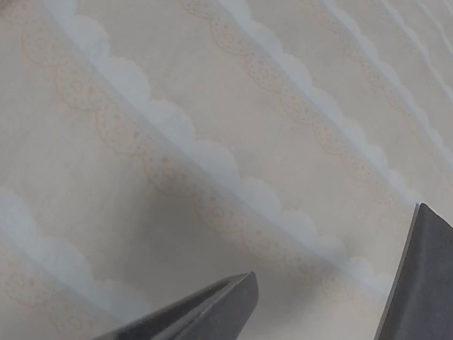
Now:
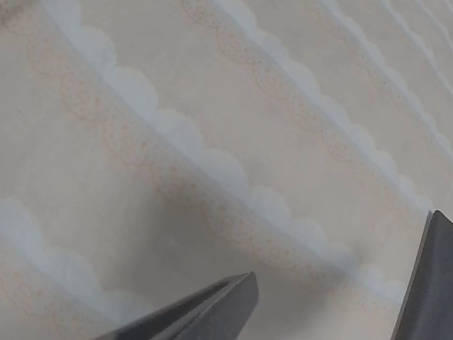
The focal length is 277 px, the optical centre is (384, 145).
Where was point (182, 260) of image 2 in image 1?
[172, 250]
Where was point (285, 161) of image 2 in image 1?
[276, 153]
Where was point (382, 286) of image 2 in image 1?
[370, 279]
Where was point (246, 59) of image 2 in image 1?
[240, 51]
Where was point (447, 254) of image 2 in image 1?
[434, 248]
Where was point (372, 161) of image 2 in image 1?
[363, 155]
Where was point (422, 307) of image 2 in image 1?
[410, 300]
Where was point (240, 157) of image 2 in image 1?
[232, 149]
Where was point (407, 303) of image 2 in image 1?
[396, 296]
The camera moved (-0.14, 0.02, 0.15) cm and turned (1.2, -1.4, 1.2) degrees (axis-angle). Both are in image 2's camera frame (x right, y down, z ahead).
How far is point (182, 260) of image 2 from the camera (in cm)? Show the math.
Match in image 1: (172, 250)
Lens distortion: too large to triangulate
Depth by eye ≈ 9.9 cm
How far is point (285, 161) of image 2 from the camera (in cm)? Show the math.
Match in image 1: (276, 153)
Lens distortion: small
Corrected for the turn = (276, 153) rotated by (-1.2, 1.4, -1.2) degrees = (284, 161)
Shift in x = 284 - 285 = -1 px, too small to triangulate
Depth by eye ≈ 14.9 cm
